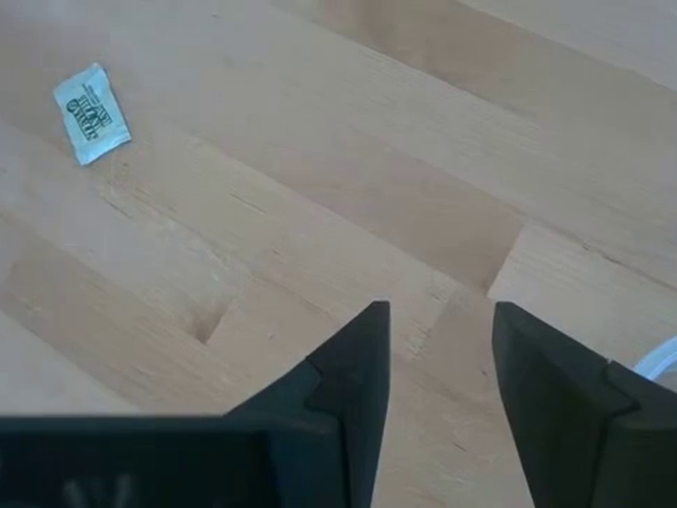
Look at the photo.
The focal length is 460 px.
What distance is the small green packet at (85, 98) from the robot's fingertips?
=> The gap is 11.6 inches.
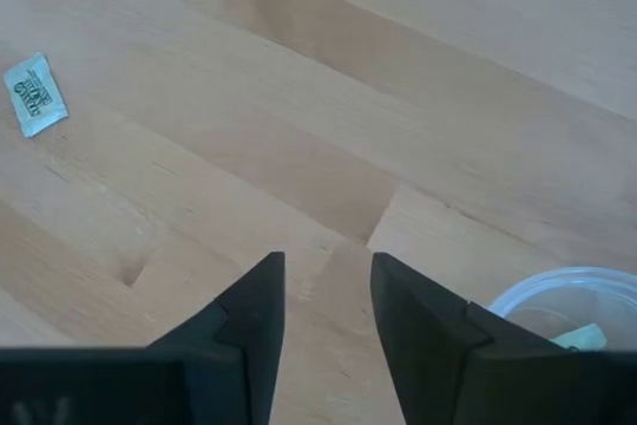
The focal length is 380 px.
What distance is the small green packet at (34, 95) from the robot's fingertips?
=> The gap is 11.2 inches.
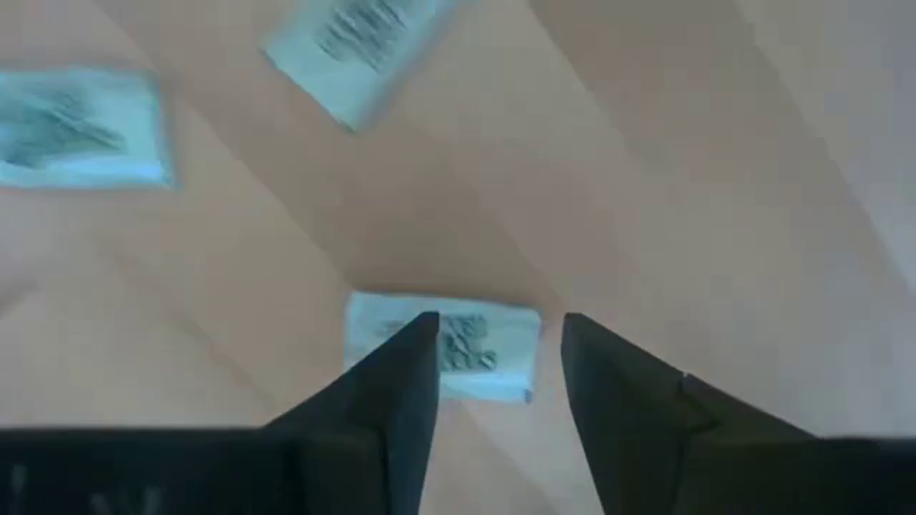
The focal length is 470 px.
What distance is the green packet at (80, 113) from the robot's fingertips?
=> The gap is 5.3 inches.
